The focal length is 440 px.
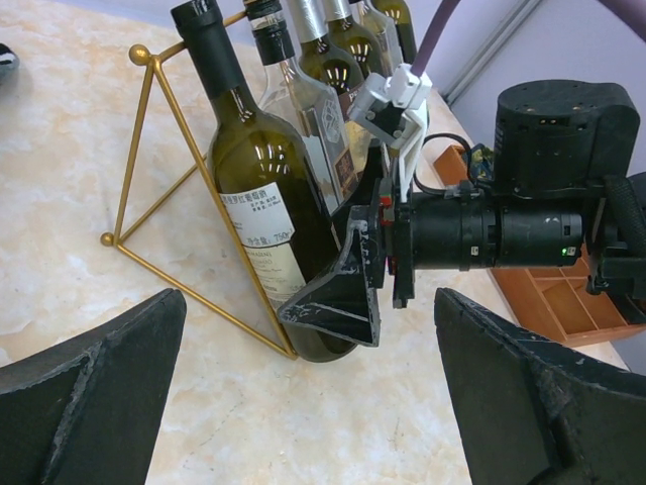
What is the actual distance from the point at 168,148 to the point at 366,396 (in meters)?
0.35

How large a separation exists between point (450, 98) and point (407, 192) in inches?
32.04

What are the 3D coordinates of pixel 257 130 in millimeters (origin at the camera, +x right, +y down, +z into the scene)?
(-45, -77, 298)

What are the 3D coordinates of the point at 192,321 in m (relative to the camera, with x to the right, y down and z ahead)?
(-0.118, 0.071, 0.388)

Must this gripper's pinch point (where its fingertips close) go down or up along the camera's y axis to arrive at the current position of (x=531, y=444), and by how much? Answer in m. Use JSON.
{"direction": "down", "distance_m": 0.020}

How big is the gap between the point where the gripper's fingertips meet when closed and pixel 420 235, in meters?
0.16

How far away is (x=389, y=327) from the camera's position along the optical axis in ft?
1.63

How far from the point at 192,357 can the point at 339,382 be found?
0.476ft

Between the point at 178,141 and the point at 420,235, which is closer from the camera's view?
the point at 420,235

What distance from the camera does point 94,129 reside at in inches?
17.99

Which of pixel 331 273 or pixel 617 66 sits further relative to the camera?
pixel 617 66

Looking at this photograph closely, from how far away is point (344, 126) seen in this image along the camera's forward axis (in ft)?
1.36

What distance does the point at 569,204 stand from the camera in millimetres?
271

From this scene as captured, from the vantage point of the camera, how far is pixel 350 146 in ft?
1.50

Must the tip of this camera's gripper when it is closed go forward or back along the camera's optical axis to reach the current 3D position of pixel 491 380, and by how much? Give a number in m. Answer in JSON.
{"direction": "back", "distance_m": 0.044}

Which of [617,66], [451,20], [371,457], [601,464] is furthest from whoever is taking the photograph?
[451,20]

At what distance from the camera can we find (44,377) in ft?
0.24

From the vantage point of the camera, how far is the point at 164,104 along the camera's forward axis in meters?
0.53

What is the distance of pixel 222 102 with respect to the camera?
0.29 metres

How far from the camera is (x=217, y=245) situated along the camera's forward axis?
1.474 ft

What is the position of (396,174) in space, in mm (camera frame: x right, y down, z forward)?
(47, -44, 284)

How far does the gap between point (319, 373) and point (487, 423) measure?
0.33 m

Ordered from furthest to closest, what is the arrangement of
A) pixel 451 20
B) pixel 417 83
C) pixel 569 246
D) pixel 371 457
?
1. pixel 451 20
2. pixel 371 457
3. pixel 569 246
4. pixel 417 83

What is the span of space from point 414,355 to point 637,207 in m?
0.29

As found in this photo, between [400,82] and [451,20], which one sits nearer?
[400,82]

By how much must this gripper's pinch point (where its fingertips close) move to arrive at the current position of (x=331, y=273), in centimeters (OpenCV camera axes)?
(1.1, 0.1, 13.5)

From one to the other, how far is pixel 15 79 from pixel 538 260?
1.716 feet
